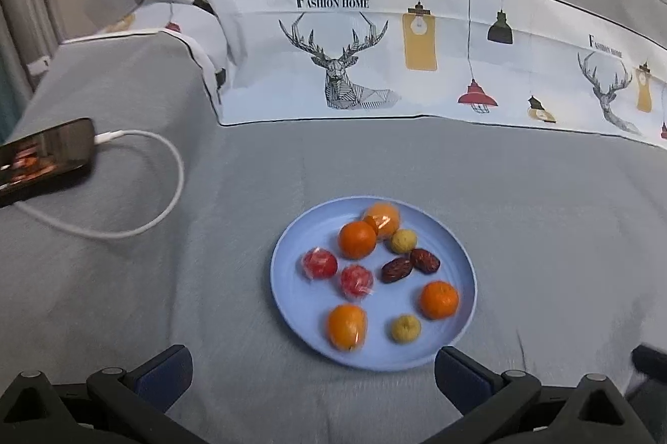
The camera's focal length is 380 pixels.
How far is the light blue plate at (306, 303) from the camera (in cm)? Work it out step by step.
True size ~ 19.5 cm
Opposite edges: (270, 283), (476, 283)
Apparent size = 476 - 270 = 206 px
Depth = focal length * true size / apparent size = 380 * 19.5 / 206 = 36.0 cm
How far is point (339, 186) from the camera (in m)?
0.449
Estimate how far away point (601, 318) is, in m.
0.328
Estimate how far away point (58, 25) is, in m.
0.628
